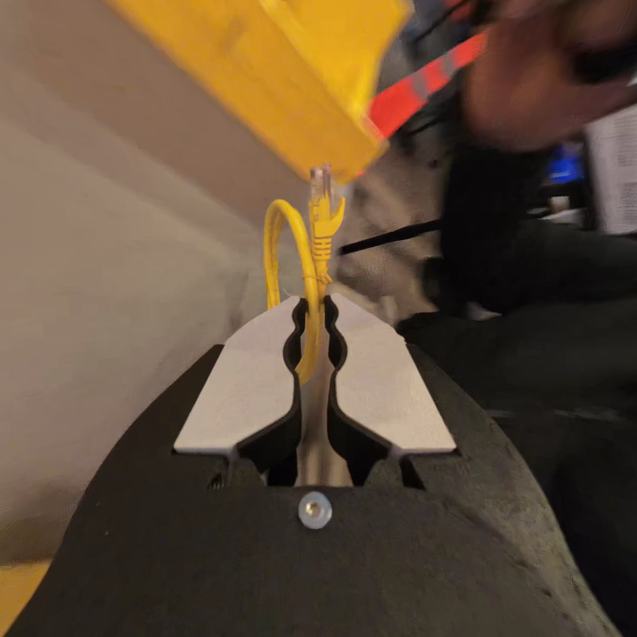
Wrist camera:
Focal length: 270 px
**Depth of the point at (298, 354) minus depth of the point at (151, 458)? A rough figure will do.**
~0.04 meters

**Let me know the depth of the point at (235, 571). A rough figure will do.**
~0.04 meters

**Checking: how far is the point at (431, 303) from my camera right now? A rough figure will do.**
~0.39 meters

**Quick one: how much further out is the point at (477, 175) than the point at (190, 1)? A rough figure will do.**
~0.07 meters

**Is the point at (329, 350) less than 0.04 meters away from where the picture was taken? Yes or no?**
No

